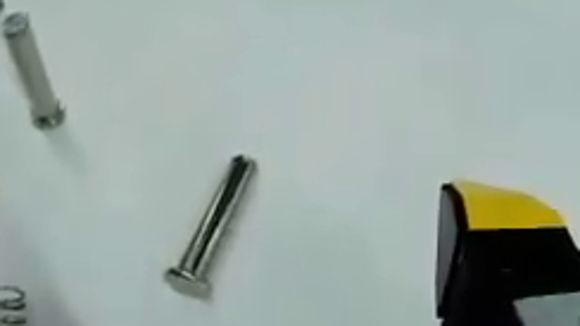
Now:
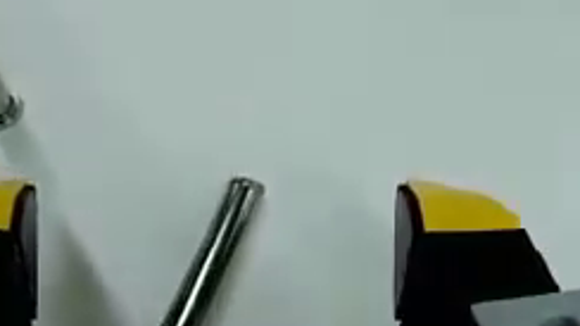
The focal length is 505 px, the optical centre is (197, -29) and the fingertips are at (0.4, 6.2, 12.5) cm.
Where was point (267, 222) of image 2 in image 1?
[262, 190]
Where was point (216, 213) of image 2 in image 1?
[222, 181]
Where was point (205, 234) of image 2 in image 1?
[214, 197]
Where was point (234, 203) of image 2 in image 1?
[235, 175]
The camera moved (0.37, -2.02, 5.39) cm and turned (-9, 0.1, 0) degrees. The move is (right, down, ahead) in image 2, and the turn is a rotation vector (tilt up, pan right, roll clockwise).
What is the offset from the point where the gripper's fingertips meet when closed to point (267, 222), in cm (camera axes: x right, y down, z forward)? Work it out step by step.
Same point in image 1: (262, 190)
Lens distortion: large, but it has little effect on this depth
Without the rotation = (262, 190) rotated by (9, -0.1, 0) degrees = (258, 101)
Shift in y = 101 − 222 = -121 px
Pixels from centre = 101 − (-29) = 130 px
Depth = (focal length × move down − pixels from centre × move ahead) / shift = (505 × (-2.02) − 130 × 5.39) / (-121) = (-1020.1 − 700.7) / (-121) = -1720.8 / (-121) = 14.2 cm
Right of the camera ≈ 2.2 cm
Down from the camera ≈ 7.8 cm
Offset = (right, down, depth) − fingertips = (2.2, 7.8, 14.2) − (0.4, 6.2, 12.5) = (1.8, 1.6, 1.7) cm
Is that point where the fingertips would close? no
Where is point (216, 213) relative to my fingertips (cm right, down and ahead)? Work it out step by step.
Same point in image 1: (222, 181)
Lens distortion: large, but it has little effect on this depth
Without the rotation = (222, 181) rotated by (9, -0.1, 0) degrees = (220, 93)
Shift in y = 93 − 213 = -120 px
Pixels from centre = 93 − (-29) = 122 px
Depth = (focal length × move down − pixels from centre × move ahead) / shift = (505 × (-2.02) − 122 × 5.39) / (-120) = (-1020.1 − 657.58) / (-120) = -1677.68 / (-120) = 14.0 cm
Right of the camera ≈ 0.6 cm
Down from the camera ≈ 7.3 cm
Offset = (right, down, depth) − fingertips = (0.6, 7.3, 14.0) − (0.4, 6.2, 12.5) = (0.2, 1.1, 1.5) cm
Is that point where the fingertips would close? maybe
